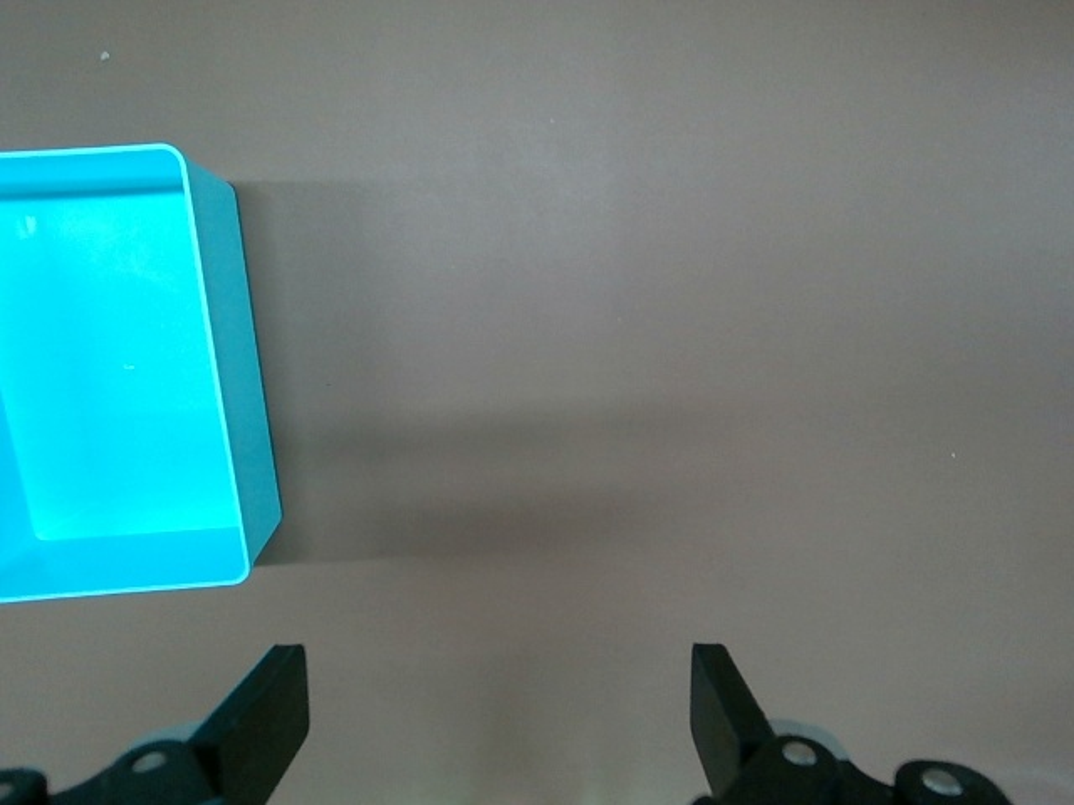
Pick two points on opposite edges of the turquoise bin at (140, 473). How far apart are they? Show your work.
Actual span ≈ 32.7 cm
Edges: (140, 145), (140, 589)
Apparent span = 589 - 145 = 444 px
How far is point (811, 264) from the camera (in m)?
0.56
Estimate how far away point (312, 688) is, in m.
0.63
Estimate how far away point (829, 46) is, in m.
0.53
